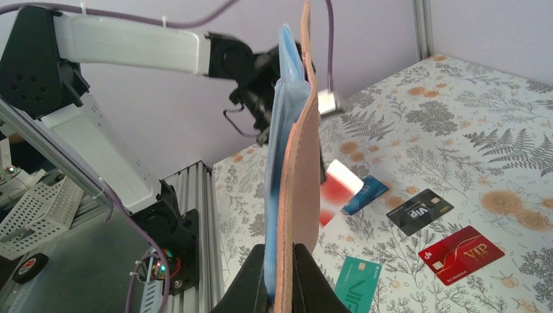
is the robot's hand on the left or right of the red rectangular card at pixel (456,257) in this shot?
Left
So in this frame, is the black rectangular card at pixel (421,210) off to the right or the left of the gripper?
Right
Using the red rectangular card at pixel (456,257) as the origin, is the black rectangular card at pixel (421,210) up or down along the image's vertical axis?
Up
